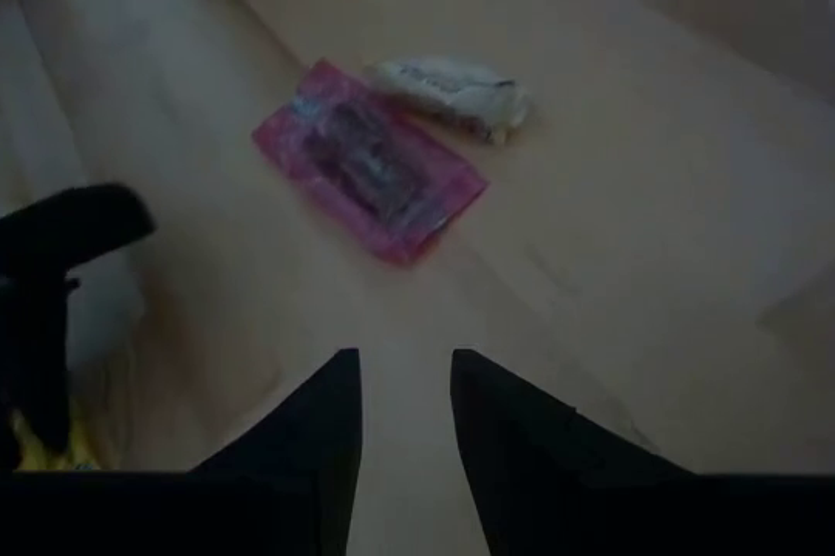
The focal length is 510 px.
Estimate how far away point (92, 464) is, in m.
0.24
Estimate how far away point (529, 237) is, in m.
0.18
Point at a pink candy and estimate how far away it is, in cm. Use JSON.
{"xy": [367, 155], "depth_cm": 22.0}
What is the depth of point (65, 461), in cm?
24.0
